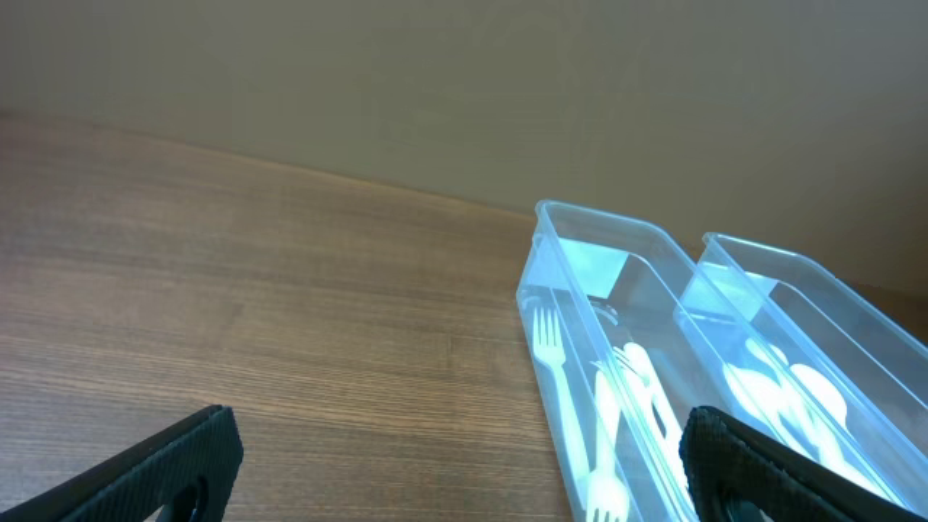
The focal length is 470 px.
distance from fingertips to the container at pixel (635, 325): 16.8 inches.
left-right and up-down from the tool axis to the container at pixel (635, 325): 6.9 inches to the right, 7.8 inches down.
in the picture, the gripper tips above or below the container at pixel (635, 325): Below.
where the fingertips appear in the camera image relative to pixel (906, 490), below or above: Above.
